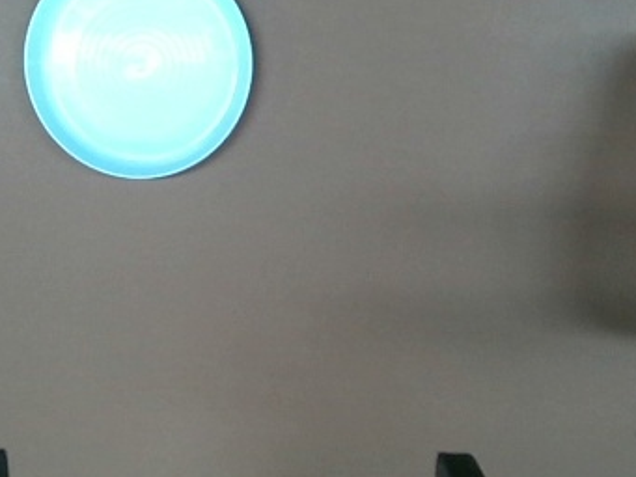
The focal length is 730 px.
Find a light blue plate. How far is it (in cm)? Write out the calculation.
Pixel: (138, 53)
Opposite edges: (25, 62), (252, 62)
Apparent span = 252 − 25 = 227 px
Actual span ≈ 18.5 cm
Distance = focal length × actual span ÷ apparent span = 730 × 18.5 ÷ 227 = 59.5 cm
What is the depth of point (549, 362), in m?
0.629
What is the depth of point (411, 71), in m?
0.595
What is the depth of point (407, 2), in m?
0.586
